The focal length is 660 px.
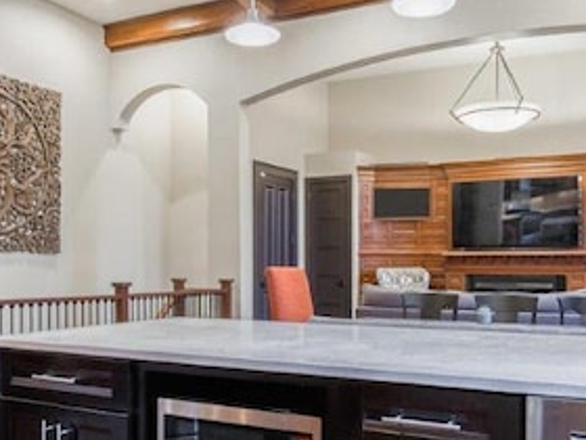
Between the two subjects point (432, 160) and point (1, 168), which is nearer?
point (1, 168)

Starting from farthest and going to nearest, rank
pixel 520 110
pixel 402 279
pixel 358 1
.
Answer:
1. pixel 402 279
2. pixel 520 110
3. pixel 358 1

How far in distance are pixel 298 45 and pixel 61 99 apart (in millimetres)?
2575

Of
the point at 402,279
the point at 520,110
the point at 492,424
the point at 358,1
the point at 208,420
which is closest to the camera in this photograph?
the point at 492,424

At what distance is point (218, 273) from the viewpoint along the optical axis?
23.1 ft

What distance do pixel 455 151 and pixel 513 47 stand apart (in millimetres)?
1662

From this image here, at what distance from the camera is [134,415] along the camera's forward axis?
198 centimetres

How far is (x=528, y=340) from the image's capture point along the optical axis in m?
2.23

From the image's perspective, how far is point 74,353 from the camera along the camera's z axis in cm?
210

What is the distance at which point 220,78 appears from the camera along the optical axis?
716 cm

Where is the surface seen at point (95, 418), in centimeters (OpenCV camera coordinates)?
(-62, 63, 204)

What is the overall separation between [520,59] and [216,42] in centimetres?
466

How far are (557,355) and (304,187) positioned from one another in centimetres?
822

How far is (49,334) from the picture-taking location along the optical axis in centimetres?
232

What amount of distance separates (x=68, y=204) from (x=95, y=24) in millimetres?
2063

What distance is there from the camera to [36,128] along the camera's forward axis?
6.87m

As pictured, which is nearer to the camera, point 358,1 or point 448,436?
point 448,436

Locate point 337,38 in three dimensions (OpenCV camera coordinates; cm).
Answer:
(43, -171, 658)

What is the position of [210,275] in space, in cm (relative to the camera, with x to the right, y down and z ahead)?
(-89, 61, 712)

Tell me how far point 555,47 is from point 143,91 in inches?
216

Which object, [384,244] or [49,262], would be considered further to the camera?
[384,244]

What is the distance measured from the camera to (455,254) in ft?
31.2

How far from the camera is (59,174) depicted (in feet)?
23.4
